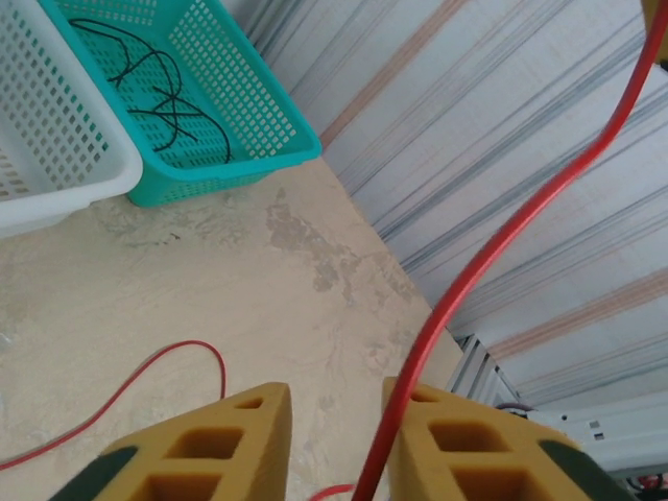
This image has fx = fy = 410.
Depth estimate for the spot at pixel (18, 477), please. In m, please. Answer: 0.271
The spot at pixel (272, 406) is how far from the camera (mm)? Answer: 77
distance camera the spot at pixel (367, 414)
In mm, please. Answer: 498
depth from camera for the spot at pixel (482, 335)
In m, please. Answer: 0.761
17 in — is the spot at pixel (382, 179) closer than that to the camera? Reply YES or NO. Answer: NO
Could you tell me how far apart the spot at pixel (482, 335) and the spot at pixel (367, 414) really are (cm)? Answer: 35.9
